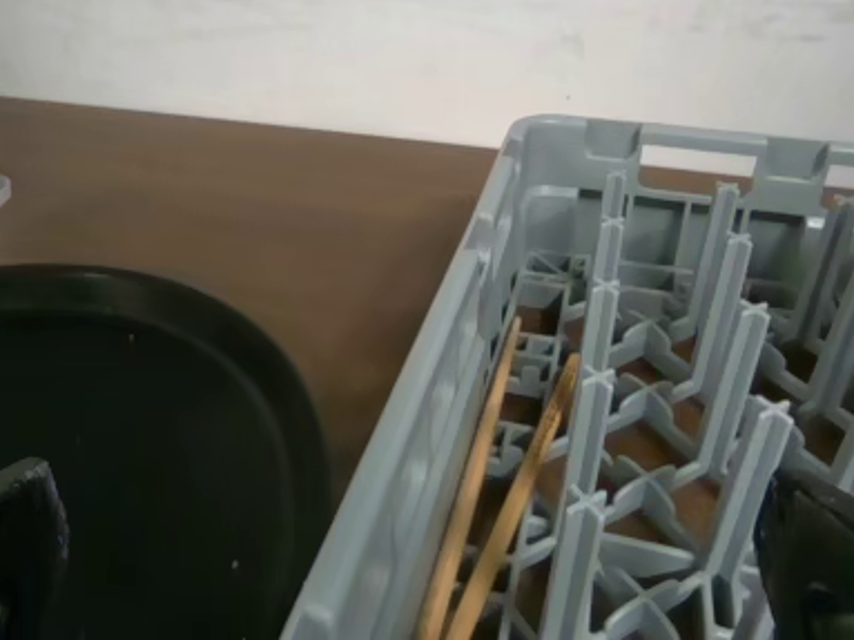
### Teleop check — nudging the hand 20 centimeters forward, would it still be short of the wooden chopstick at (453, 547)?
No

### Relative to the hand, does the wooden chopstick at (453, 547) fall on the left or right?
Right

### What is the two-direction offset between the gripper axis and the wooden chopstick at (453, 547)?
Right: 1.9 centimeters, then down: 13.7 centimeters

